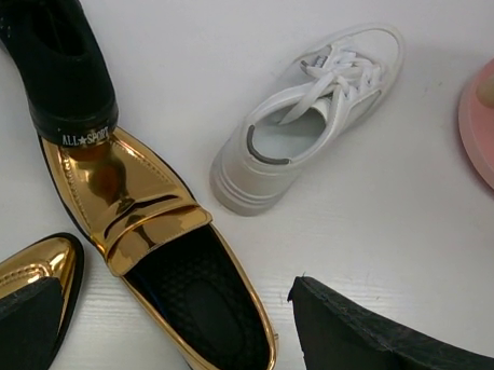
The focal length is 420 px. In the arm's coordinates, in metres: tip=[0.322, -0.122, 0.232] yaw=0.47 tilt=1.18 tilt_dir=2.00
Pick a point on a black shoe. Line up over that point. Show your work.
Black shoe: pixel (30, 12)
Where the gripper would land: (162, 322)
Error right in the picture ≈ -0.101 m
Error up in the picture ≈ 0.217 m
Picture right, in the arm's axes = (cos(yaw), sin(yaw)) = (cos(0.47), sin(0.47)) = (0.892, 0.453)
Picture up, in the arm's axes = (-sin(yaw), cos(yaw)) = (-0.453, 0.892)
Move = error right × picture right + error up × picture up = -0.101 × (0.892, 0.453) + 0.217 × (-0.453, 0.892) = (-0.188, 0.148) m
Goal = tip + move = (0.322, -0.122) + (-0.188, 0.148) = (0.134, 0.026) m
Length of the move = √((-0.188)² + 0.148²) = 0.239 m
Lined up to begin with (within 0.02 m)? 0.239 ≥ 0.02, so no
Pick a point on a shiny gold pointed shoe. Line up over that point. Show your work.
Shiny gold pointed shoe: pixel (158, 241)
Where the gripper would land: (162, 322)
Error right in the picture ≈ -0.005 m
Error up in the picture ≈ 0.055 m
Picture right, in the arm's axes = (cos(yaw), sin(yaw)) = (cos(0.47), sin(0.47)) = (0.892, 0.453)
Picture up, in the arm's axes = (-sin(yaw), cos(yaw)) = (-0.453, 0.892)
Move = error right × picture right + error up × picture up = -0.005 × (0.892, 0.453) + 0.055 × (-0.453, 0.892) = (-0.029, 0.047) m
Goal = tip + move = (0.322, -0.122) + (-0.029, 0.047) = (0.293, -0.075) m
Length of the move = √((-0.029)² + 0.047²) = 0.055 m
Lined up to begin with (within 0.02 m)? 0.055 ≥ 0.02, so no
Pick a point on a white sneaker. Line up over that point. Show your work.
White sneaker: pixel (337, 82)
Where the gripper would land: (162, 322)
Error right in the picture ≈ 0.136 m
Error up in the picture ≈ 0.188 m
Picture right, in the arm's axes = (cos(yaw), sin(yaw)) = (cos(0.47), sin(0.47)) = (0.892, 0.453)
Picture up, in the arm's axes = (-sin(yaw), cos(yaw)) = (-0.453, 0.892)
Move = error right × picture right + error up × picture up = 0.136 × (0.892, 0.453) + 0.188 × (-0.453, 0.892) = (0.036, 0.229) m
Goal = tip + move = (0.322, -0.122) + (0.036, 0.229) = (0.358, 0.107) m
Length of the move = √(0.036² + 0.229²) = 0.232 m
Lined up to begin with (within 0.02 m)? 0.232 ≥ 0.02, so no
